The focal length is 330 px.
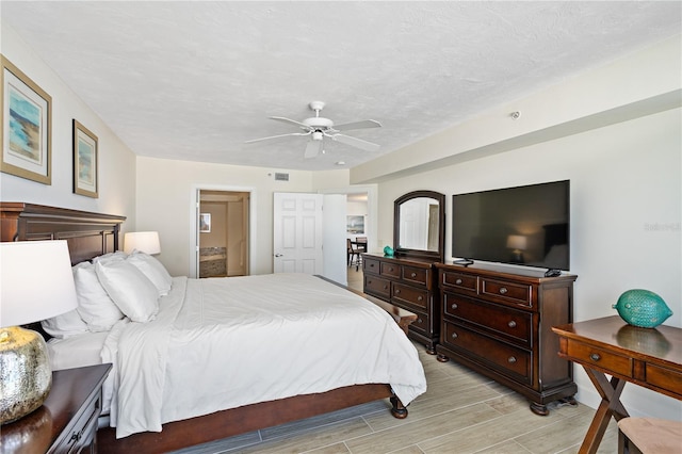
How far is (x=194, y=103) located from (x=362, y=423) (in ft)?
9.59

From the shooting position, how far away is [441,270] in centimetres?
348

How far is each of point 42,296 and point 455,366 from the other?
11.0ft

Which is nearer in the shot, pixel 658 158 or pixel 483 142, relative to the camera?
pixel 658 158

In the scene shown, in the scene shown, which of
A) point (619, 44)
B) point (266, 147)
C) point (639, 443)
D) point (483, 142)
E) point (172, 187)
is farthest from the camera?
point (172, 187)

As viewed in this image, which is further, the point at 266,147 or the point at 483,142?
the point at 266,147

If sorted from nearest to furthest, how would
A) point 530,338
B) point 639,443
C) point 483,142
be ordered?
point 639,443 < point 530,338 < point 483,142

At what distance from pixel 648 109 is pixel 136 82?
3.59 metres

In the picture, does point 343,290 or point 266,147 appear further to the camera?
point 266,147

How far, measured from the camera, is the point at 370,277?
475 centimetres

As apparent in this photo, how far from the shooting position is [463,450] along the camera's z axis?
6.84ft

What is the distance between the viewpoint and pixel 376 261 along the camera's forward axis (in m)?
4.59

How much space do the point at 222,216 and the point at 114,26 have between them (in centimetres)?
806

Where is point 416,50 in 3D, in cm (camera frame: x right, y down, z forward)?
(46, -108, 200)

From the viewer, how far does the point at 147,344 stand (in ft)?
5.98

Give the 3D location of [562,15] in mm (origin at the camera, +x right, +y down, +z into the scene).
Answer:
(1134, -1084, 1678)

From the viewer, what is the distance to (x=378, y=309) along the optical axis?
2.51 m

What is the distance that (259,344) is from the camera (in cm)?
204

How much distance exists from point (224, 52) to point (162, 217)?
3778mm

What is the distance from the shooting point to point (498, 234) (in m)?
3.09

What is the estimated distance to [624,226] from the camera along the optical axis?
2.43 m

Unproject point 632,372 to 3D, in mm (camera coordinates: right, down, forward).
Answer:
(1425, 711, 1600)

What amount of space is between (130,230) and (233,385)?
3.57 metres
